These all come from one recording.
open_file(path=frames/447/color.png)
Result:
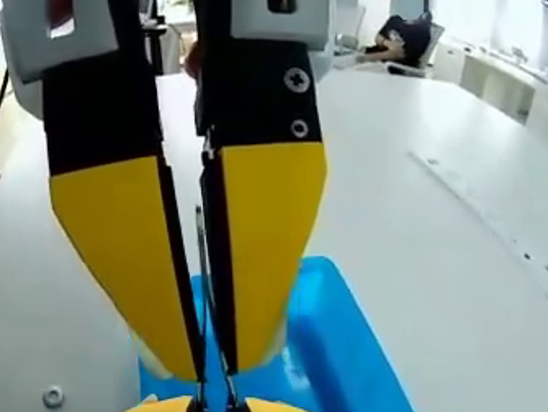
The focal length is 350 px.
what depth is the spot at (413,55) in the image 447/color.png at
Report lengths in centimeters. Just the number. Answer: 194.9
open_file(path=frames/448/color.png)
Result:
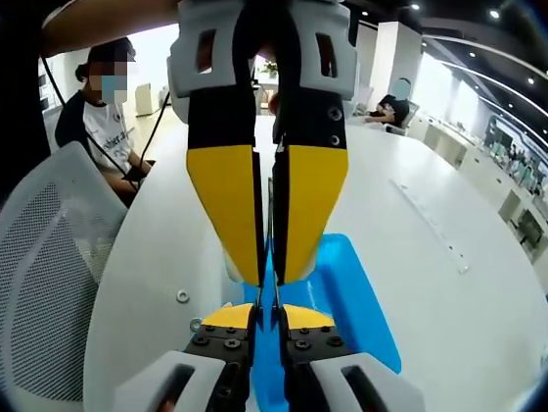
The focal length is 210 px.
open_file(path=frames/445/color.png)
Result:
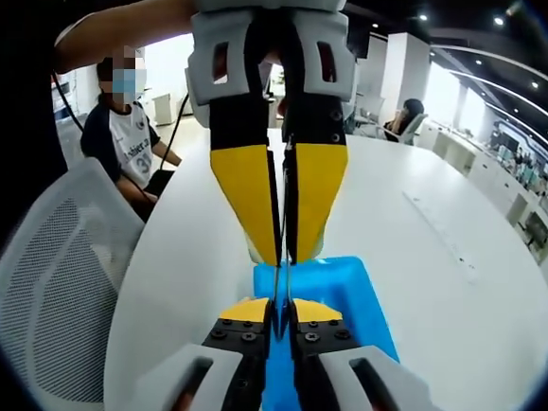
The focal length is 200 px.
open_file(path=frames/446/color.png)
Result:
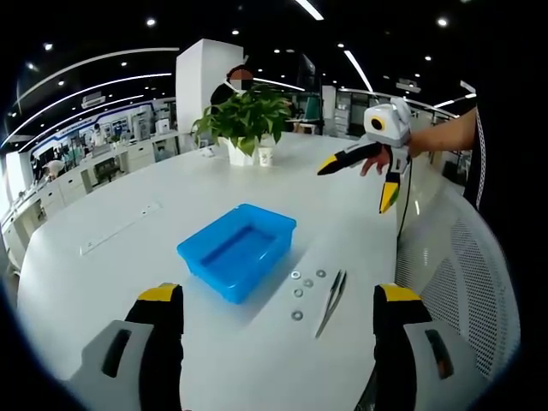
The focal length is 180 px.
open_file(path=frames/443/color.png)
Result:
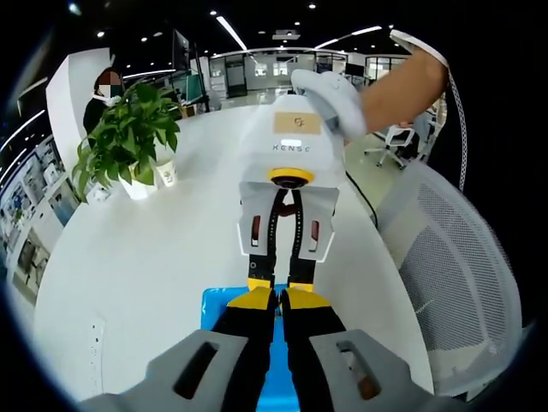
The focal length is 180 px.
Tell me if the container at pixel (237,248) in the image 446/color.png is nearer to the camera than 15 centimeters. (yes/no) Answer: No
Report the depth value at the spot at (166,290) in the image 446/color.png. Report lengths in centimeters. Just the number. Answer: 8.3
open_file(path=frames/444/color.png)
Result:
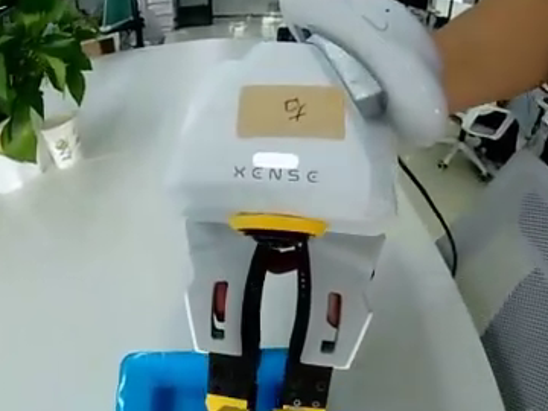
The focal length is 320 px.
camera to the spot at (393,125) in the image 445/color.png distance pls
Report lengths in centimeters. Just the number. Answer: 175.7
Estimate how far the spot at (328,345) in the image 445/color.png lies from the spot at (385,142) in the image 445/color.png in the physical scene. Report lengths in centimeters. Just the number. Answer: 95.0
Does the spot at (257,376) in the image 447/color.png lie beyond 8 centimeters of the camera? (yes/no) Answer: Yes
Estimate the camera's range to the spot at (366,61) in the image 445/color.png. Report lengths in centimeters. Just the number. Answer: 299.5
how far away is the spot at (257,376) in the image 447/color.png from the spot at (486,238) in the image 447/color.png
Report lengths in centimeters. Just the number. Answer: 30.1
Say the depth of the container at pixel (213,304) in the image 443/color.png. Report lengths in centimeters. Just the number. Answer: 21.0
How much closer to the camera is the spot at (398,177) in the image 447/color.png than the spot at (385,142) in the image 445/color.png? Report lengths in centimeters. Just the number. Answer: 37.3
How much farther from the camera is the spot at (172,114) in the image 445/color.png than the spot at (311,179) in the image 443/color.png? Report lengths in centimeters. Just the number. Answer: 334.5
